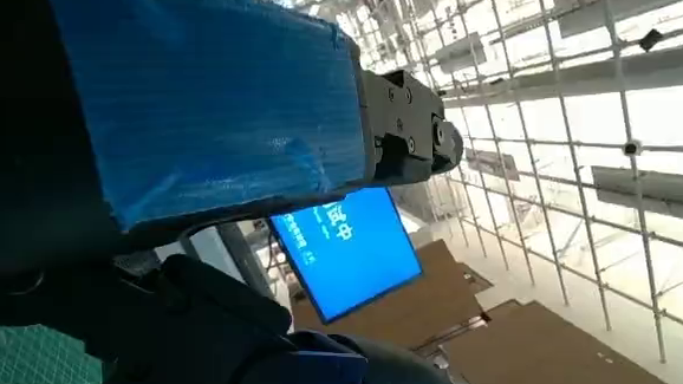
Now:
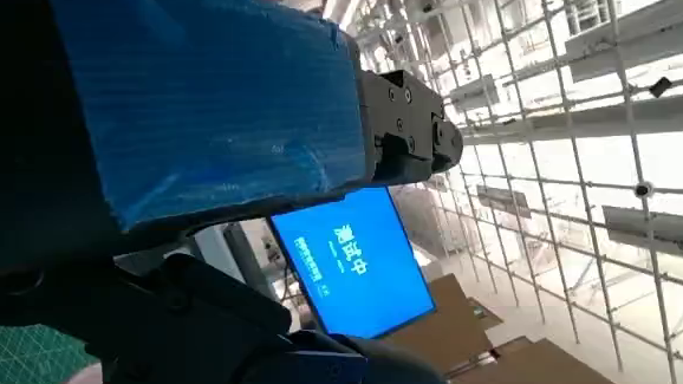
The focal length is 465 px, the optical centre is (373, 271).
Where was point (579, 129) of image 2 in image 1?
[568, 87]
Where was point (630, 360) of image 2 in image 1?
[618, 319]
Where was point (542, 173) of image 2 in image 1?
[531, 134]
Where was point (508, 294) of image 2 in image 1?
[498, 258]
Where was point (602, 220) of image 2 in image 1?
[590, 180]
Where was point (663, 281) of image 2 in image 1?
[651, 240]
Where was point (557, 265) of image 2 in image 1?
[545, 227]
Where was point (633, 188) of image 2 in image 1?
[622, 147]
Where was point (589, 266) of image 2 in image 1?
[577, 227]
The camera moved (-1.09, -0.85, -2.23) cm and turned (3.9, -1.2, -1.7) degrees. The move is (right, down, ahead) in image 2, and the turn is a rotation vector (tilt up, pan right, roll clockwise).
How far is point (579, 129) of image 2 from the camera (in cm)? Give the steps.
Same point in image 1: (568, 87)
Lens distortion: small
Without the rotation = (568, 87) rotated by (-3.9, 1.2, 1.7) degrees = (580, 127)
Disparity in y = 127 - 129 = -2 px, too small to triangulate
Depth ≈ 328.4 cm
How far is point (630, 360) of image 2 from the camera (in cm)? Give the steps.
Same point in image 1: (618, 319)
Lens distortion: small
Without the rotation = (618, 319) rotated by (-3.9, 1.2, 1.7) degrees = (631, 360)
Disparity in x = 631 - 630 = 1 px, too small to triangulate
Depth ≈ 351.8 cm
